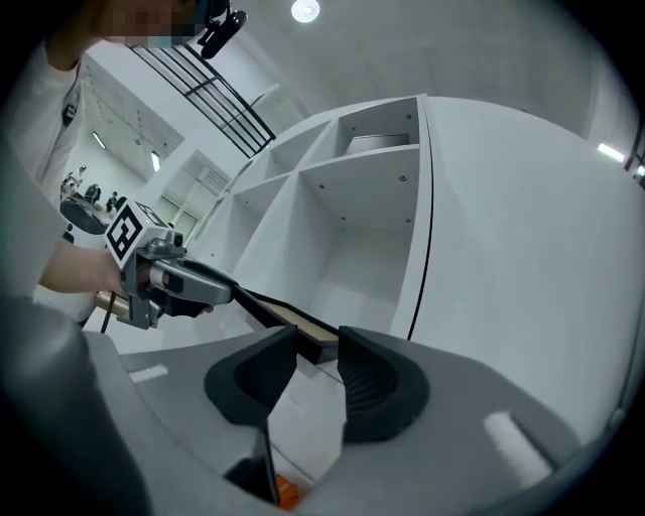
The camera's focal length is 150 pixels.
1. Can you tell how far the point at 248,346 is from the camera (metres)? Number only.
0.07
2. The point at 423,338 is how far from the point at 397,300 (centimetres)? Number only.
25
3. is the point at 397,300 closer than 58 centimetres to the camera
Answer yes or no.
yes
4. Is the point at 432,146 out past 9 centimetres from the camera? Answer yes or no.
yes
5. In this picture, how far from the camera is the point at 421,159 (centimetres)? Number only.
17
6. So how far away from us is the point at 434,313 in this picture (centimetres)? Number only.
10
